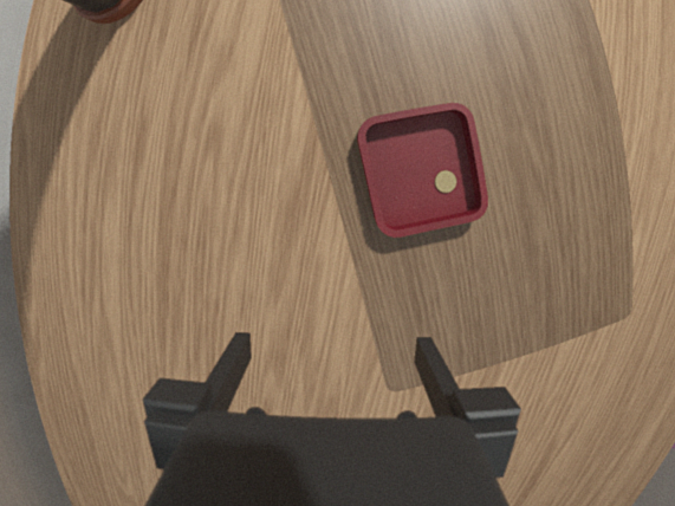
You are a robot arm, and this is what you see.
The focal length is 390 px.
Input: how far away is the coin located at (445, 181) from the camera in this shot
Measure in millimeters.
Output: I'd estimate 330 millimeters.
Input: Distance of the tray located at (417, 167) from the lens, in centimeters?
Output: Approximately 32.9 centimeters.
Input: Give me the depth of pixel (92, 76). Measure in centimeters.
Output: I'd estimate 30.8 centimeters.
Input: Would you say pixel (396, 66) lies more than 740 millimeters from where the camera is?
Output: No.
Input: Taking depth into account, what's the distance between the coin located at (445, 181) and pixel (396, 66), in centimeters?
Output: It's about 11.0 centimeters.
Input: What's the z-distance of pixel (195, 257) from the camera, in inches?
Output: Approximately 13.9 inches.
